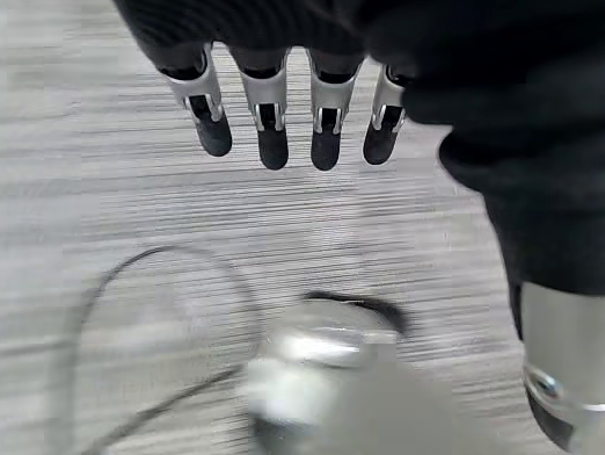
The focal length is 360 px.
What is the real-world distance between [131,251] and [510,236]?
55.6 centimetres

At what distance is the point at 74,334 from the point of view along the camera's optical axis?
20.64 inches

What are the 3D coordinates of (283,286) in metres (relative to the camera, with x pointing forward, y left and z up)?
(0.550, 0.029, -0.089)

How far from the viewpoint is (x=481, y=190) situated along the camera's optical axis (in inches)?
3.76

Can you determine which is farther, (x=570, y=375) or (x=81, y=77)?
(x=81, y=77)

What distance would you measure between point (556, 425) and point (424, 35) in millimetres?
145

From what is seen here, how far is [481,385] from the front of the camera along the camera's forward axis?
538 millimetres

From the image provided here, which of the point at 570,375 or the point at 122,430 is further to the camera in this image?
the point at 122,430

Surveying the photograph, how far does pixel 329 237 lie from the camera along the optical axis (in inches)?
22.57

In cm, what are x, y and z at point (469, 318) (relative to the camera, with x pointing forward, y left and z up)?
(55.8, -26.1, -14.2)

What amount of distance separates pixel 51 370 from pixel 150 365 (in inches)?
5.17

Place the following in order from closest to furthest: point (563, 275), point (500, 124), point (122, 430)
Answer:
point (500, 124) → point (563, 275) → point (122, 430)

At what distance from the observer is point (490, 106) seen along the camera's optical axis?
72 mm

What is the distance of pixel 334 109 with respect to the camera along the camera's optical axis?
0.492 ft

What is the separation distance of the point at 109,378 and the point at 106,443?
0.266ft

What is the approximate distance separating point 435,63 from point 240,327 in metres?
0.514

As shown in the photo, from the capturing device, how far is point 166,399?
504 millimetres

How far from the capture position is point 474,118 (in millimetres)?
77

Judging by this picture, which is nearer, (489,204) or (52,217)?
(489,204)

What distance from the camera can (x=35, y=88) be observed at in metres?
0.626

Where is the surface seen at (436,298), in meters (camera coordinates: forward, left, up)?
(0.560, -0.210, -0.112)

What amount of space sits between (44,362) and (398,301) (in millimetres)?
513

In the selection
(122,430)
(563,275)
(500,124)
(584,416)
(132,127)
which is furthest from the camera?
(132,127)
